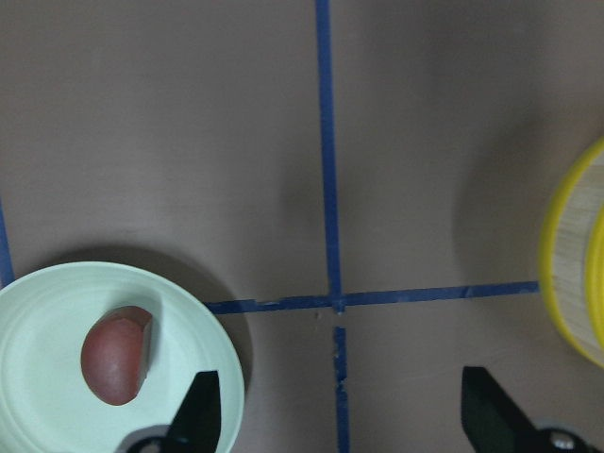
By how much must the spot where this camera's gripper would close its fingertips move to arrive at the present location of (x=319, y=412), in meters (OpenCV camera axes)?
(0.000, 0.093, 0.197)

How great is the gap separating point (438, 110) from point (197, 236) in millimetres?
202

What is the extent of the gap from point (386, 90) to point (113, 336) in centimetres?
25.6

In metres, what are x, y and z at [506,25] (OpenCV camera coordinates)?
(0.147, -0.149, 0.319)

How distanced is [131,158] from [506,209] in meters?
0.28

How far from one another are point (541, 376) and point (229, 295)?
0.27 m

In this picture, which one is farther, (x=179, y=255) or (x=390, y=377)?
(x=390, y=377)

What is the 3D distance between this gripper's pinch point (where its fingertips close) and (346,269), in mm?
182

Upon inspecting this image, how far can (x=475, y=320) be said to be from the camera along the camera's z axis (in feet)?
1.17

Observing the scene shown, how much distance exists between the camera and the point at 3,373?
0.32 metres

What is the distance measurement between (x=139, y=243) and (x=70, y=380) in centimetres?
11.8

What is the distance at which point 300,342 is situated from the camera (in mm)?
346

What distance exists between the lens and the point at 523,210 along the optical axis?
343 millimetres

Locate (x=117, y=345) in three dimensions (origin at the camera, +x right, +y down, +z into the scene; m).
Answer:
(-0.124, 0.078, 0.291)

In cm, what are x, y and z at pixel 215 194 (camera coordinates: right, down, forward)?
(-6.5, -2.5, 32.2)

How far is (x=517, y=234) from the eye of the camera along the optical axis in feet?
1.13

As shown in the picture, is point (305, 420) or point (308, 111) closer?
point (308, 111)

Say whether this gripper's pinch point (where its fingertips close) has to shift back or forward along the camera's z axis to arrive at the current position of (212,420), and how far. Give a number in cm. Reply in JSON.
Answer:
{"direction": "back", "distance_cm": 2.3}

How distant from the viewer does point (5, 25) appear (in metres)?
0.29

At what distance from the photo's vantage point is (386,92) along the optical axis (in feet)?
1.05

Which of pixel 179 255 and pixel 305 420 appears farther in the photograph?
pixel 305 420

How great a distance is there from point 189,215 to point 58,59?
0.14 metres

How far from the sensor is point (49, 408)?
331 millimetres

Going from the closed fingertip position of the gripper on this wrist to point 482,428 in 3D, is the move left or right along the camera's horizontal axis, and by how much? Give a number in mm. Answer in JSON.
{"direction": "right", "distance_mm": 41}

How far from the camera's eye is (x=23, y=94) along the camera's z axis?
0.30 meters
